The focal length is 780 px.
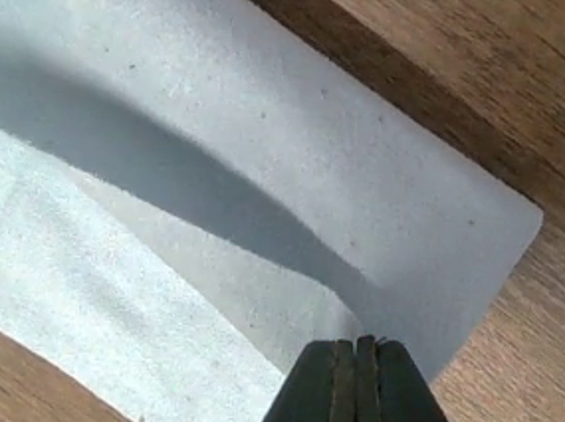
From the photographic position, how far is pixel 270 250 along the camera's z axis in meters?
0.125

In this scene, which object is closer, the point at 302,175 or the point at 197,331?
the point at 302,175

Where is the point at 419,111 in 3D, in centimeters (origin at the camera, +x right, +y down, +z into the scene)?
(2.0, -1.5, 11.4)

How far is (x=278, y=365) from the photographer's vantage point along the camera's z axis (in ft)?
0.447

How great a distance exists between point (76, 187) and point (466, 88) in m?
0.067

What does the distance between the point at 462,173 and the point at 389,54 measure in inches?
0.80

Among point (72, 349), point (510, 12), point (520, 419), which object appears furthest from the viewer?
point (72, 349)

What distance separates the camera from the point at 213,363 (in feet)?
0.462

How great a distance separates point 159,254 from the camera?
13.4cm

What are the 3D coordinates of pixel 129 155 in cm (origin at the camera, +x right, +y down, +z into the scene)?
(-2.4, -0.9, 12.6)

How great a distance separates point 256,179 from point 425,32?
0.034 meters

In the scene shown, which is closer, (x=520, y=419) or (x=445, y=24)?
(x=445, y=24)

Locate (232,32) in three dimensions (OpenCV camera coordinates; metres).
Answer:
(-0.007, -0.026, 0.110)

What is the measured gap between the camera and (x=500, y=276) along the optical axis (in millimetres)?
113

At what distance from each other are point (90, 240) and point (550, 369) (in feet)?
0.261

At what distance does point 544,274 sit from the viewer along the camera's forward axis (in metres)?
0.118

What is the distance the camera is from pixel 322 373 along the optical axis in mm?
85

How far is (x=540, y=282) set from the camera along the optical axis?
0.390ft

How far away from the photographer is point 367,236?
11.6 centimetres

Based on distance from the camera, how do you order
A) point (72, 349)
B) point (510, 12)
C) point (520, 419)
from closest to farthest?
point (510, 12)
point (520, 419)
point (72, 349)

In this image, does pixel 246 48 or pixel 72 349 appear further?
pixel 72 349

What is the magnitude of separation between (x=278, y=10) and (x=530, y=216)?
0.157ft

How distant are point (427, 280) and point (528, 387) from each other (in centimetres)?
2.8
